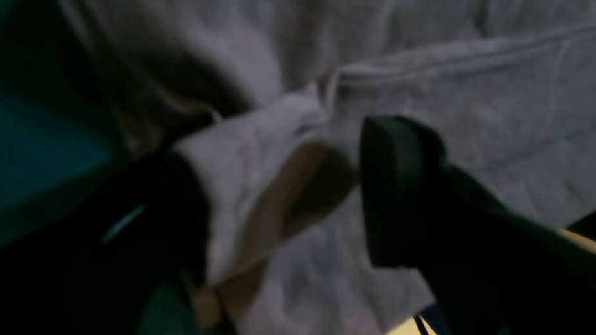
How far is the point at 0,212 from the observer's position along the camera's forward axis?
0.11m

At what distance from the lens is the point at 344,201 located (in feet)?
0.45

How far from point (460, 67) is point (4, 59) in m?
0.15

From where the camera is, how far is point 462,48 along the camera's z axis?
12.6 cm

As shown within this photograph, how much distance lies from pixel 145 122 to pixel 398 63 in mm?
85

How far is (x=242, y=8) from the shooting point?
0.356ft

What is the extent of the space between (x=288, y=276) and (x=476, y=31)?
11.3cm

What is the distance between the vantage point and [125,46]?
0.10 metres

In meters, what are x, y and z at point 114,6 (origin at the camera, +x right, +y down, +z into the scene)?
(-0.049, -0.043, 0.096)

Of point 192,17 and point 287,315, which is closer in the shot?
point 192,17

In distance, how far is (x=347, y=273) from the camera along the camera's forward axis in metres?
0.14

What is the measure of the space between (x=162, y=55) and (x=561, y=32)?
0.16 meters

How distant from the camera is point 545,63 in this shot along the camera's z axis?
0.14 m

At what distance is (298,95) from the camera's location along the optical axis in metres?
0.11

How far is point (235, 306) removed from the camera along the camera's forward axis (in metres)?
0.12

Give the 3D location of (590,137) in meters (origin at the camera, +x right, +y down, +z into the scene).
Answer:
(0.138, -0.014, 0.164)

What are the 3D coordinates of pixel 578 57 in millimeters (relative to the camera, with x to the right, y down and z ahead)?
(118, -46, 147)

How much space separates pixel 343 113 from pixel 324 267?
0.198 ft

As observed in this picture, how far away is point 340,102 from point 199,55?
4.6cm

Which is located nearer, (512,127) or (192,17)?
(192,17)

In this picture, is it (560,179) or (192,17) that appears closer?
(192,17)
